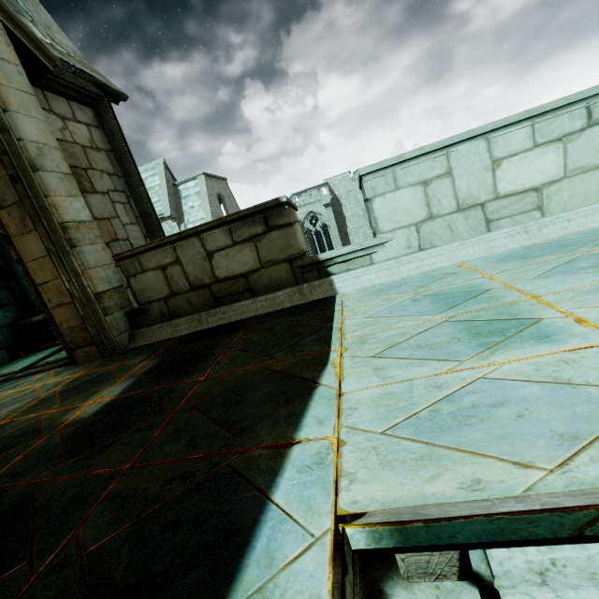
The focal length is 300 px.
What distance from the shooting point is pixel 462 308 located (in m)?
2.13

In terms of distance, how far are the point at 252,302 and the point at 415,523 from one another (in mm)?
3220

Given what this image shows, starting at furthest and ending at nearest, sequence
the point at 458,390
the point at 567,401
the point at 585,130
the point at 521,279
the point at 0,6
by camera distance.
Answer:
the point at 0,6 > the point at 585,130 > the point at 521,279 > the point at 458,390 > the point at 567,401

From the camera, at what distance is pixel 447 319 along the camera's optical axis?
6.67 feet

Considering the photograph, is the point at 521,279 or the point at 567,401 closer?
the point at 567,401

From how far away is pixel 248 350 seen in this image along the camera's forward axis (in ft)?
8.69

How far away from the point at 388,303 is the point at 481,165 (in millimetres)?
1922

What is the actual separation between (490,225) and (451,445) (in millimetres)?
3084

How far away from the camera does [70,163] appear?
191 inches

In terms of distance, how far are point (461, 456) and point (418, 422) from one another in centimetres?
22

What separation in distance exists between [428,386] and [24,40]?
651 cm

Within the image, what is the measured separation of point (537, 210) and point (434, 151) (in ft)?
4.23

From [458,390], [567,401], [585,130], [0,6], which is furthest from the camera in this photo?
[0,6]

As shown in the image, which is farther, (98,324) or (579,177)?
(98,324)

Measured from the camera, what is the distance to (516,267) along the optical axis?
2.57 metres

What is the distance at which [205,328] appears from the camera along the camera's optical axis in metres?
3.94

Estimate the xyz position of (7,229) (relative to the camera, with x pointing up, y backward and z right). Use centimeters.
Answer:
(88, -379, -370)

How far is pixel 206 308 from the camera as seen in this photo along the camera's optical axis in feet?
13.6

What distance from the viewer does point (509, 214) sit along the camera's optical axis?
3.28m

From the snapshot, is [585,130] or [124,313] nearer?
[585,130]

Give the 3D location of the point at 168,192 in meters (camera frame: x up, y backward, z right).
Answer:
(10.48, -29.30, -12.86)

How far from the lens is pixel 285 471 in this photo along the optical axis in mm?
1199

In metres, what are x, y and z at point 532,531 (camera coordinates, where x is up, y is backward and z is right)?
(-0.66, -0.85, 0.66)
